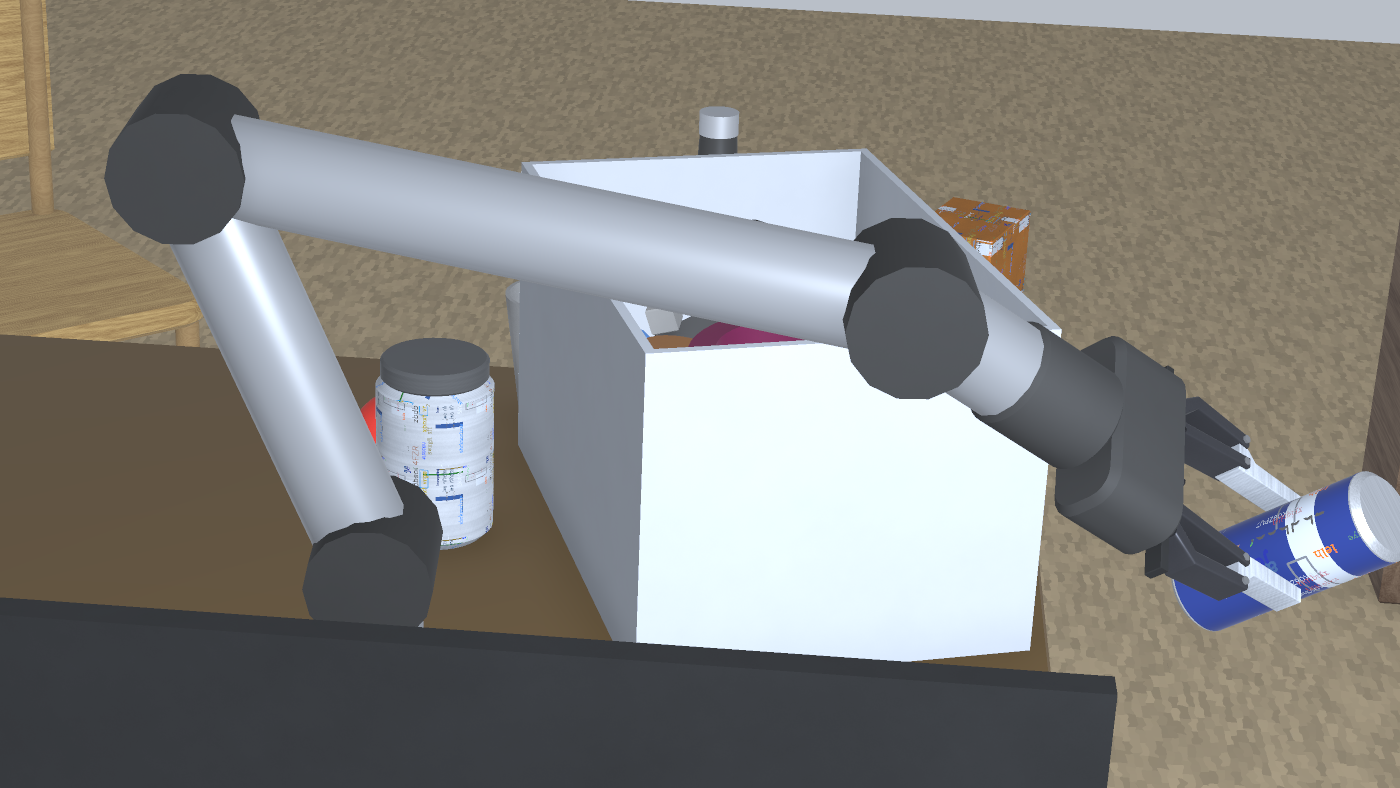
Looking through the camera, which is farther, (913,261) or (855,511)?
(855,511)

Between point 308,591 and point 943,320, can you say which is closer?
point 943,320

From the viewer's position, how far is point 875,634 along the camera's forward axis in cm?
158.7

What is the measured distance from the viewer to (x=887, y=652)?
5.232 ft

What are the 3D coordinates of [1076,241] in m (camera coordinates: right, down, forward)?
(0.703, -0.285, 4.726)

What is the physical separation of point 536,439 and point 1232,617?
0.571m

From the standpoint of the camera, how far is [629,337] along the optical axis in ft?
4.961

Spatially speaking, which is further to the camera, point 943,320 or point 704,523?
point 704,523

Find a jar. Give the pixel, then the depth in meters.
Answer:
[440, 429], 1.684 meters

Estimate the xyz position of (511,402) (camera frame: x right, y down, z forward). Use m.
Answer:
(-0.147, 0.007, 1.970)

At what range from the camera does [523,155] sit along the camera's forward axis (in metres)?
5.096

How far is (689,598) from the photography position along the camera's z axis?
1.543 meters

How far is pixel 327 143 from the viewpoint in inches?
51.51

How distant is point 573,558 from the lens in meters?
1.718

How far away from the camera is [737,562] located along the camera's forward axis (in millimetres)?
1542

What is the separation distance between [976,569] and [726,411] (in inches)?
8.10

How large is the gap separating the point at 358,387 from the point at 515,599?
0.385m

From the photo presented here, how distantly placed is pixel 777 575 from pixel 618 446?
12.6 cm
